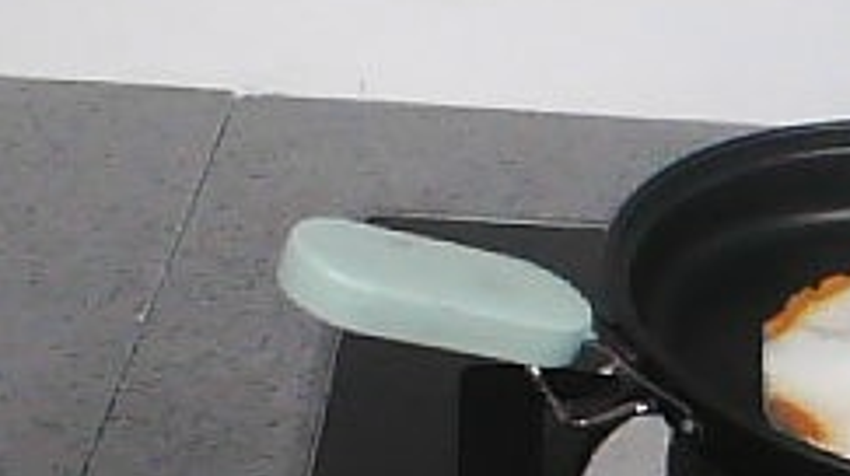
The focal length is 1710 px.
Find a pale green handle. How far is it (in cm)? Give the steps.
Pixel: (369, 278)
Opposite edges: (280, 261), (592, 327)
Size in the image = √((592 - 280)² + (327 - 261)²) = 319 px
Physical size ≈ 6.4 cm
Distance = focal length × physical size / size in the image = 1710 × 6.4 / 319 = 34.3 cm
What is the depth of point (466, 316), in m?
0.328
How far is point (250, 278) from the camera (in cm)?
55.1
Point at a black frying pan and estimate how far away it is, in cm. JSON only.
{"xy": [757, 215], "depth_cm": 45.2}
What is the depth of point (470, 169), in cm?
62.6
